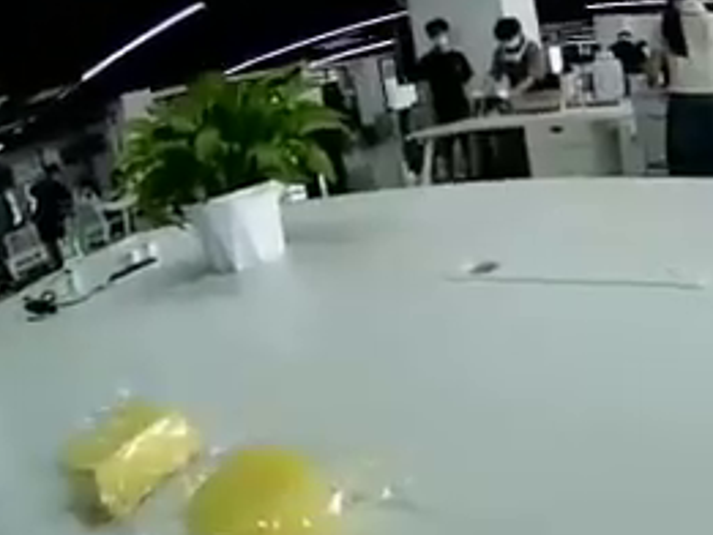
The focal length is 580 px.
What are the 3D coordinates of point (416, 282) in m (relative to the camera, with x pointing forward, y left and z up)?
(0.661, -0.069, -0.017)

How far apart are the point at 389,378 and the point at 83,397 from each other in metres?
0.373

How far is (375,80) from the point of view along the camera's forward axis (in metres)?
5.939

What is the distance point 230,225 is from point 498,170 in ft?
11.775

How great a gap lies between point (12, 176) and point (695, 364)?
6.395 m

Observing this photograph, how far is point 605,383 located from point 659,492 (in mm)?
119

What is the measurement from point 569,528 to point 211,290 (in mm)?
720

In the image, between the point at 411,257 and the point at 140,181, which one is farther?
the point at 140,181

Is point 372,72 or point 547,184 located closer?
point 547,184

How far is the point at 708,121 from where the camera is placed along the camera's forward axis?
7.373ft

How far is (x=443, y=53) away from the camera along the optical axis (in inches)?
189.23

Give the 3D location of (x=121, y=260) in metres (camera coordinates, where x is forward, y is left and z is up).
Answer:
(1.417, 0.609, 0.042)

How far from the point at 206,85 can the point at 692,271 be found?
72.4cm

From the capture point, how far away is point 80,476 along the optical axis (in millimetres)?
348

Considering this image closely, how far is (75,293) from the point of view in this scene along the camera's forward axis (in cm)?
122.0

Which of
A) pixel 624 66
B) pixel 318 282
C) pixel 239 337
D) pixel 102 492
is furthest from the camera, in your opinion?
pixel 624 66

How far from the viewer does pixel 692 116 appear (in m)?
2.280

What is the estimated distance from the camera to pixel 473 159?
169.82 inches

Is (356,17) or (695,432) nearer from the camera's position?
(695,432)

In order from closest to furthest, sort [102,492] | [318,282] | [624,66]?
[102,492], [318,282], [624,66]

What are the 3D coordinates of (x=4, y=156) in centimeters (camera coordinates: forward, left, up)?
(521.6, 372.4, 136.0)

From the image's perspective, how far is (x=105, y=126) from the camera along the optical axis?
6.047 m

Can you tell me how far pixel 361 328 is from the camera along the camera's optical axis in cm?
56.1
